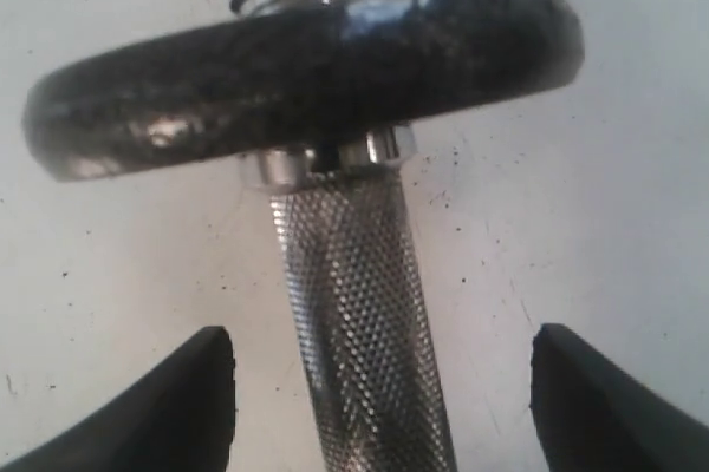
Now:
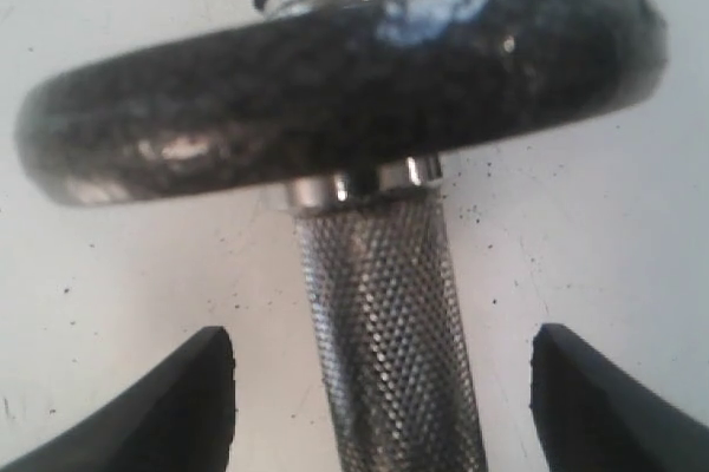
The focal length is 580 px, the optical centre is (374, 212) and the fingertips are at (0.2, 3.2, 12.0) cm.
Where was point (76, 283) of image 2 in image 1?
[74, 267]
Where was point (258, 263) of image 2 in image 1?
[243, 247]
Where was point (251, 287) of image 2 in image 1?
[236, 269]
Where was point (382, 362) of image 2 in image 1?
[348, 322]
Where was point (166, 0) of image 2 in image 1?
[154, 5]
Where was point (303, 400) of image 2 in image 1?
[286, 373]
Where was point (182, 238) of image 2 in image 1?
[172, 224]
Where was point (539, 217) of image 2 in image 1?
[503, 202]
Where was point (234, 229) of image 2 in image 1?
[220, 215]
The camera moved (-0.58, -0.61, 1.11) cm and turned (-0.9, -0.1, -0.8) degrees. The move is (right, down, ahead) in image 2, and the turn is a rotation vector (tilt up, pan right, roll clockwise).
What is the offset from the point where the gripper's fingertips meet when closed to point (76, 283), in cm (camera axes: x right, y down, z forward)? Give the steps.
Match in image 1: (74, 267)
Lens distortion: small
With the camera's turn undone = (74, 267) rotated by (0.9, 0.1, 0.8) degrees = (75, 254)
Disparity in y = 254 - 283 = -29 px
Pixels from centre = 254 - 212 = 42 px
Depth = (focal length × move down - pixels from centre × move ahead) / disparity = (580 × (-0.61) - 42 × 1.11) / (-29) = (-353.8 - 46.62) / (-29) = -400.42 / (-29) = 13.8 cm
Right of the camera = (x - centre x) × depth / focal length = (76 - 374) × 13.8 / 580 = -7.1 cm
Down from the camera = (y - centre y) × depth / focal length = (283 - 212) × 13.8 / 580 = 1.7 cm
From the fingertips = (right, down, depth) - fingertips = (-7.1, 1.7, 13.8) - (0.2, 3.2, 12.0) = (-7.3, -1.5, 1.8) cm
If I closed now, would that point be between the fingertips? no
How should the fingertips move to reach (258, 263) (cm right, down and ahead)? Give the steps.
Match in image 1: (243, 247)
Lens distortion: small
With the camera's turn undone = (243, 247) rotated by (0.9, 0.1, 0.8) degrees = (244, 236)
Disparity in y = 236 - 263 = -27 px
Pixels from centre = 236 - 212 = 24 px
Depth = (focal length × move down - pixels from centre × move ahead) / disparity = (580 × (-0.61) - 24 × 1.11) / (-27) = (-353.8 - 26.64) / (-27) = -380.44 / (-27) = 14.1 cm
Right of the camera = (x - centre x) × depth / focal length = (258 - 374) × 14.1 / 580 = -2.8 cm
Down from the camera = (y - centre y) × depth / focal length = (263 - 212) × 14.1 / 580 = 1.2 cm
From the fingertips = (right, down, depth) - fingertips = (-2.8, 1.2, 14.1) - (0.2, 3.2, 12.0) = (-3.0, -2.0, 2.1) cm
If I closed now, would that point be between the fingertips? no
